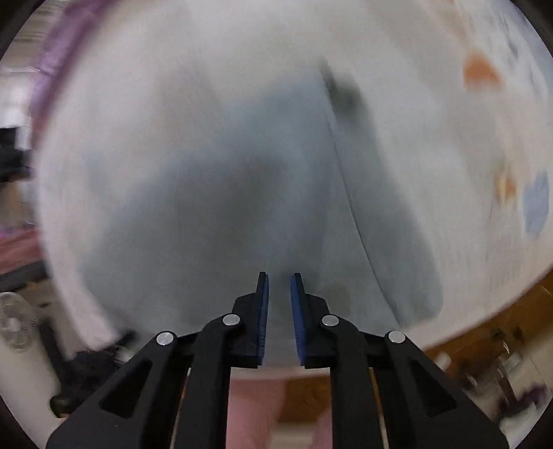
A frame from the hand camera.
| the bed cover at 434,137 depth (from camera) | 123 mm |
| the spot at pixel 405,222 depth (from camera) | 142 mm |
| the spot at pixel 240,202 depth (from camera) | 174 mm |
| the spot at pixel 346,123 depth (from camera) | 142 mm |
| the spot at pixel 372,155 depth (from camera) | 141 mm |
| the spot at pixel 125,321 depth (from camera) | 280 mm |
